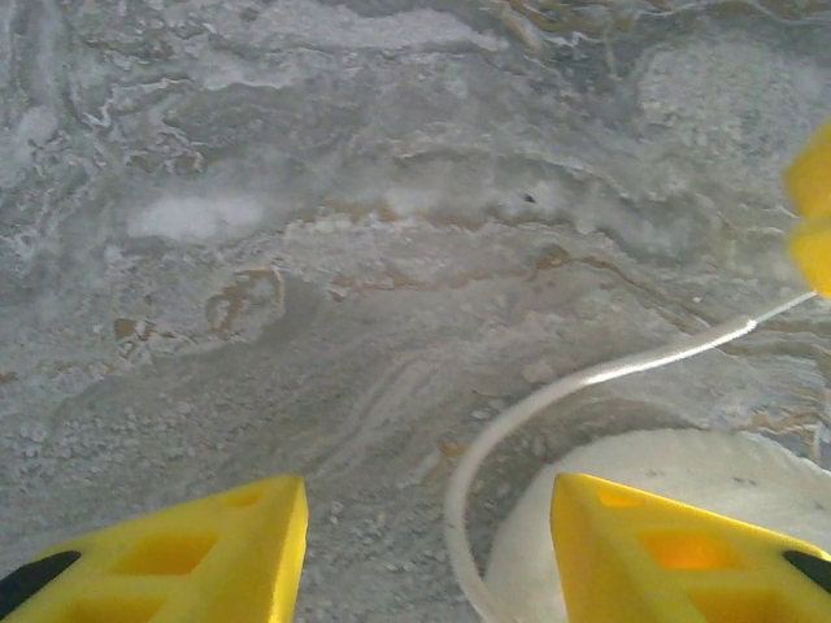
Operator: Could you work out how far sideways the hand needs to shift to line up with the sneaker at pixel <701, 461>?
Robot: Right by 7.1 cm
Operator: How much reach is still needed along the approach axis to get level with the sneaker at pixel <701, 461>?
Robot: 3.3 cm
